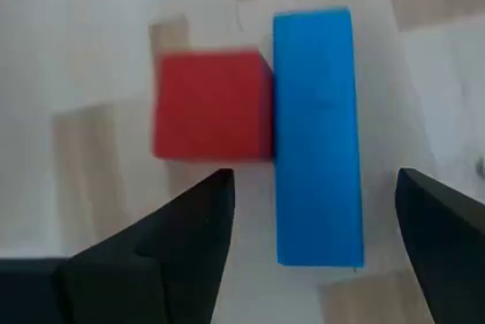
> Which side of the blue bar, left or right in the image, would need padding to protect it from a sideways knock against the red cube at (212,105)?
left
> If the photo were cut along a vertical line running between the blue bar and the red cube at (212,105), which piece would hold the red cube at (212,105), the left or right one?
left
